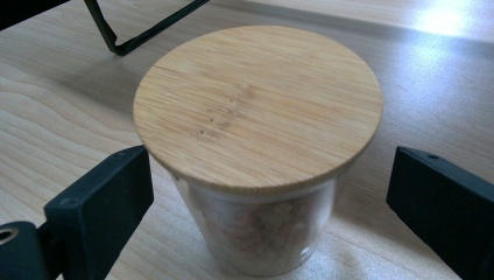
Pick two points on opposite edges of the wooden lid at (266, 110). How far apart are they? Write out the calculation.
Actual size ≈ 8.1 cm
Edges: (134, 110), (381, 110)
Size in the image = 381 - 134 = 247 px
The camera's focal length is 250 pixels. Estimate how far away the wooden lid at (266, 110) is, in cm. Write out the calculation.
Depth = focal length * actual size / size in the image = 250 * 8.1 / 247 = 8.2 cm
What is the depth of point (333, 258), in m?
0.130
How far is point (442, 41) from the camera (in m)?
0.254
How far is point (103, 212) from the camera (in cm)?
6.4
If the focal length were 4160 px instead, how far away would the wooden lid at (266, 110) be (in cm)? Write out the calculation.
Depth = focal length * actual size / size in the image = 4160 * 8.1 / 247 = 136.4 cm
